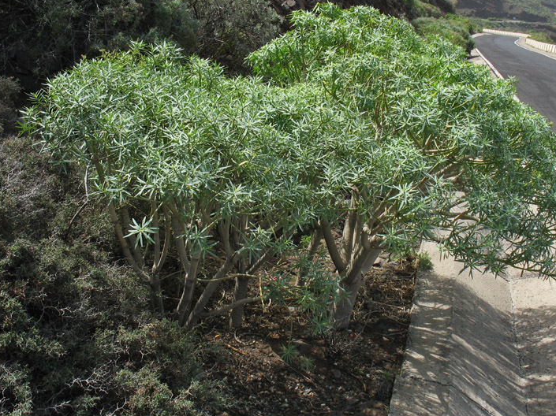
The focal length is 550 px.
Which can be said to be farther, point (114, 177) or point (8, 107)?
point (8, 107)

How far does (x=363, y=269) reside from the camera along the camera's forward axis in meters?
4.57

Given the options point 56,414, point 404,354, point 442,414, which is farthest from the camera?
point 404,354

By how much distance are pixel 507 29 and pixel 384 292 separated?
77.1m

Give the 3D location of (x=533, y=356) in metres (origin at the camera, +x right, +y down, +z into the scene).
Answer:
(2.24, 1.30, 4.78)

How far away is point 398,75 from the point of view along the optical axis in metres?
3.71

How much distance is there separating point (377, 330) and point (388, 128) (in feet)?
6.72

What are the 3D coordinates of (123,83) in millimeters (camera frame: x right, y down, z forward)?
(-928, -747, 3305)

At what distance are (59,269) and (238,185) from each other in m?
1.27

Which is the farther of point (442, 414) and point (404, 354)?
point (404, 354)

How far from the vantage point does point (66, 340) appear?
3.04 meters

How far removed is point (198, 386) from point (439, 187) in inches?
72.3

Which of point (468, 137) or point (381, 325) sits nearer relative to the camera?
point (468, 137)

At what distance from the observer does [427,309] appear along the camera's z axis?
17.1ft

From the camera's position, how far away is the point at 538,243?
10.8ft

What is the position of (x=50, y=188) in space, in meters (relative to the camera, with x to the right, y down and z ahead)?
(-1.77, -0.15, 4.27)

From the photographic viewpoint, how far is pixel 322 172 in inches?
128

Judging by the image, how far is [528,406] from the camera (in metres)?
4.21

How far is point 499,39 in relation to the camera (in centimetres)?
4280

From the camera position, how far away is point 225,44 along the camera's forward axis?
8321mm

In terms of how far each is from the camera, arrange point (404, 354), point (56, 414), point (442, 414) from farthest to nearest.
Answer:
1. point (404, 354)
2. point (442, 414)
3. point (56, 414)

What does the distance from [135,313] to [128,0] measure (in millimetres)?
4631

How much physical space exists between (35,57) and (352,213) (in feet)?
13.3
